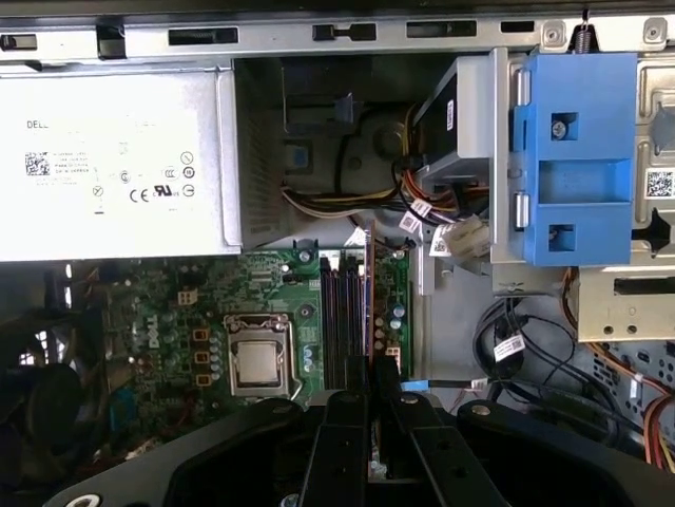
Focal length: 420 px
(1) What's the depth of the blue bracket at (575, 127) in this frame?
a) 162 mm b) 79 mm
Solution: a
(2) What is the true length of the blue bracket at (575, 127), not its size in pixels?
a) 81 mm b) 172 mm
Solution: a
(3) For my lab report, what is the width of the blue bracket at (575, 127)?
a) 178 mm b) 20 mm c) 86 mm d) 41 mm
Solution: d
